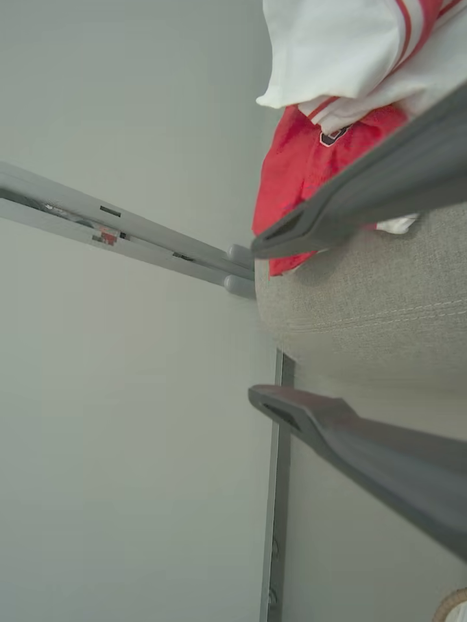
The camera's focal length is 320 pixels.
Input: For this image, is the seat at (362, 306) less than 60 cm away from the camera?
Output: yes
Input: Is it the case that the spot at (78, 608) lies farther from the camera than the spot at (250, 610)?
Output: no
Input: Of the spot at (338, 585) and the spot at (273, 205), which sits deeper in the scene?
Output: the spot at (338, 585)
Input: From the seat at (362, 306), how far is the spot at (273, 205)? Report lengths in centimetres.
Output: 11.2 cm
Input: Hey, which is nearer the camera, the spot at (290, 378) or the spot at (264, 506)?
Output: the spot at (264, 506)
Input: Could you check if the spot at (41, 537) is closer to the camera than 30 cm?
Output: no
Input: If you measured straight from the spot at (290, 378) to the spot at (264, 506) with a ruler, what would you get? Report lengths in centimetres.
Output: 28.8 cm
